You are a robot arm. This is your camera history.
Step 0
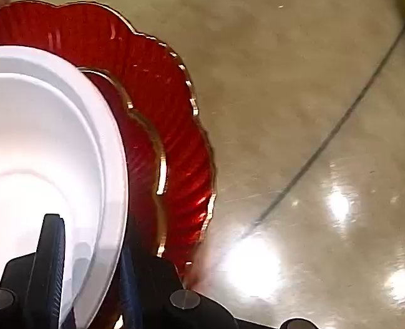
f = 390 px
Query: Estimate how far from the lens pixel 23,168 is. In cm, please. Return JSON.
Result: {"value_cm": 16.9}
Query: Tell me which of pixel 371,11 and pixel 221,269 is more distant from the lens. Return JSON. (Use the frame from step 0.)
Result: {"value": "pixel 371,11"}
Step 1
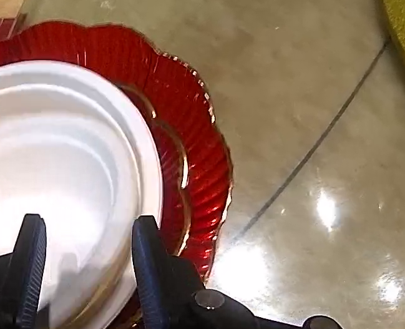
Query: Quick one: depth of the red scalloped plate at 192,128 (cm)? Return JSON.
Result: {"value_cm": 17.1}
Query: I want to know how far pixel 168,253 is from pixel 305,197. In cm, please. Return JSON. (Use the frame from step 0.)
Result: {"value_cm": 10.2}
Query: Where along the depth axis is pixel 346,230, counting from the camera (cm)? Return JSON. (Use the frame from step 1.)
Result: {"value_cm": 22.5}
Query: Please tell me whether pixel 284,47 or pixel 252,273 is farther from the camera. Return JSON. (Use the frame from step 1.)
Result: {"value": "pixel 284,47"}
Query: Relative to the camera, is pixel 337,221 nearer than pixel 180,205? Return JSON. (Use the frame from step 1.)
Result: {"value": false}
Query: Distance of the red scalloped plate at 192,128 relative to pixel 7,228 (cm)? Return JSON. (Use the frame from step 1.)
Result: {"value_cm": 9.8}
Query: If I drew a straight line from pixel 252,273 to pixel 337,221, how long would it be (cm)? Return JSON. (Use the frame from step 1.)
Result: {"value_cm": 6.1}
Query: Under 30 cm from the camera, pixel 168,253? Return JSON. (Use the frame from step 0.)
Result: {"value": true}
